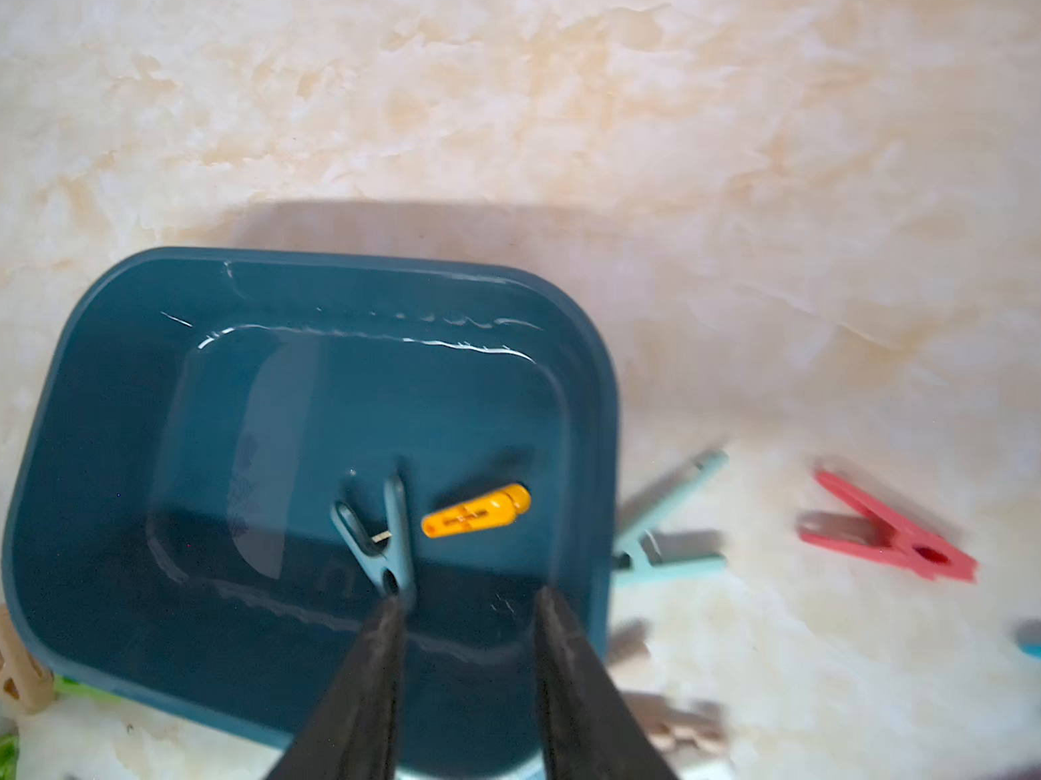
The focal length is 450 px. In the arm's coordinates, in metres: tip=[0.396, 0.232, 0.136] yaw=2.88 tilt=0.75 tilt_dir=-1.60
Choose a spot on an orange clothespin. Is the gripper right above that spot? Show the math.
Orange clothespin: at (475, 511)
Where the gripper would land: (526, 557)
Offset right in the picture ≈ -0.021 m
Offset up in the picture ≈ 0.019 m
Picture right, in the arm's axes = (cos(yaw), sin(yaw)) = (cos(2.88), sin(2.88)) = (-0.966, 0.259)
Picture up, in the arm's axes = (-sin(yaw), cos(yaw)) = (-0.259, -0.966)
Move = offset right · picture right + offset up · picture up = -0.021 · (-0.966, 0.259) + 0.019 · (-0.259, -0.966) = (0.015, -0.024) m
Goal = tip + move = (0.396, 0.232) + (0.015, -0.024) = (0.411, 0.208) m
Distance to move = √(0.015² + (-0.024)²) = 0.028 m
Lined up (within 0.02 m)? 0.028 ≥ 0.02, so no
